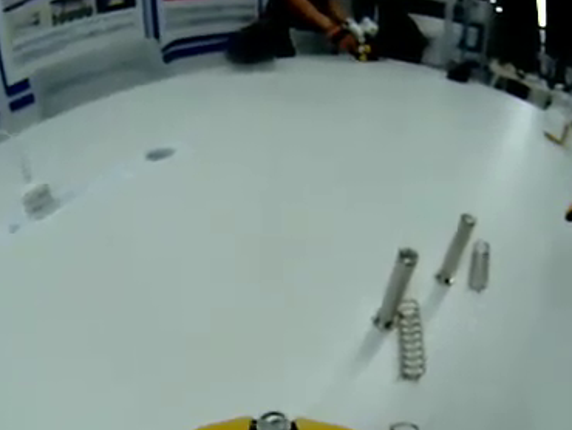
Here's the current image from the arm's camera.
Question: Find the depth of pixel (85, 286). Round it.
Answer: Approximately 8 inches.

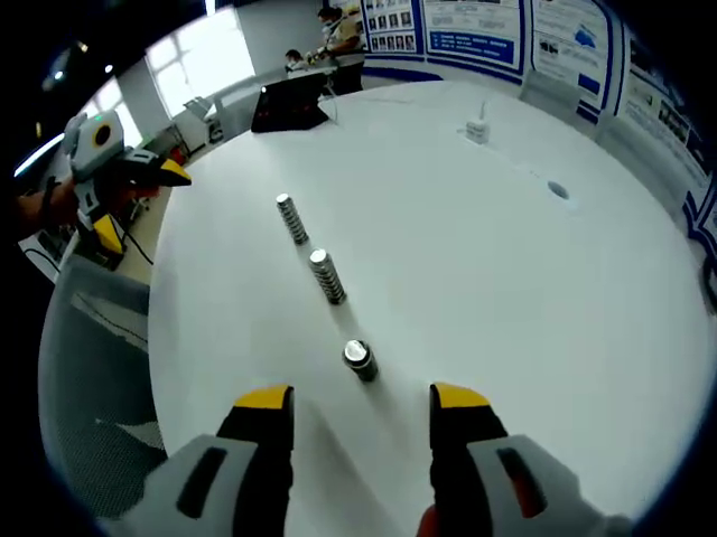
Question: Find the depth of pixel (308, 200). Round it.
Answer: Approximately 11 inches.

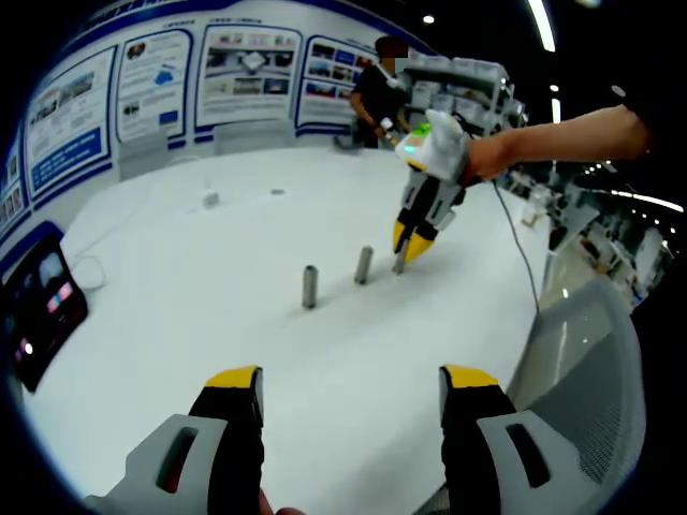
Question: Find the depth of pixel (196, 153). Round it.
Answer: Approximately 60 inches.

